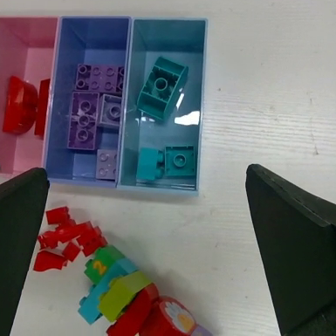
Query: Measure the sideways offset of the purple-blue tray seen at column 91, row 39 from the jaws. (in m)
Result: left 0.070
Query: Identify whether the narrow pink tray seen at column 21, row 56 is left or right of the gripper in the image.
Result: left
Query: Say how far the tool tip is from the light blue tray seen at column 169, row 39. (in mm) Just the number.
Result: 252
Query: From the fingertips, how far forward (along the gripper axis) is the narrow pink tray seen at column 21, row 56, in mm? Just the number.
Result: 248
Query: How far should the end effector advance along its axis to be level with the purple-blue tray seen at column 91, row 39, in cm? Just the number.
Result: 25.0
